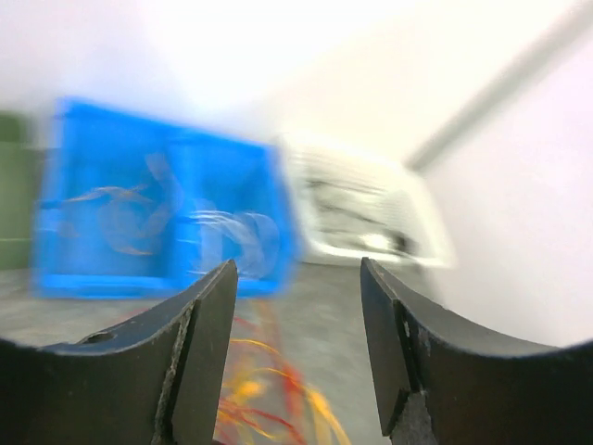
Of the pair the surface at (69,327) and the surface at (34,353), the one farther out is the surface at (69,327).
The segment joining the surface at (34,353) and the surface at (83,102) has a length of 0.516 meters.
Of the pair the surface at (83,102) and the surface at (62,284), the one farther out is the surface at (83,102).
